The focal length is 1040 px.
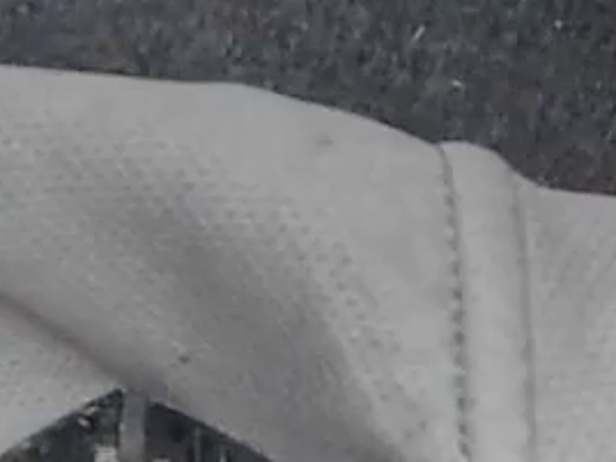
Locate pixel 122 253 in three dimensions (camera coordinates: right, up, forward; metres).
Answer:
(-0.024, -0.003, 0.135)

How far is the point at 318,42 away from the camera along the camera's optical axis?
0.14 m

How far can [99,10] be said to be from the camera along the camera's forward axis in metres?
0.13

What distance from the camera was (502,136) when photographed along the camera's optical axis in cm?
14.2

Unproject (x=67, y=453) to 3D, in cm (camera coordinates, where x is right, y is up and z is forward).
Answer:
(-3.1, -2.9, 13.1)

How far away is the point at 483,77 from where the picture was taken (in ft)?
0.46

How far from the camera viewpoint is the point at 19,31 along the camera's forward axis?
131mm

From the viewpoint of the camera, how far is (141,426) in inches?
5.57

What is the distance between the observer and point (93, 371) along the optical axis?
0.14 metres

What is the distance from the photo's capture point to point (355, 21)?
0.14 metres

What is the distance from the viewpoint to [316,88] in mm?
137

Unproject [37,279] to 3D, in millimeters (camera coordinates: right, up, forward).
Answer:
(-36, -6, 135)
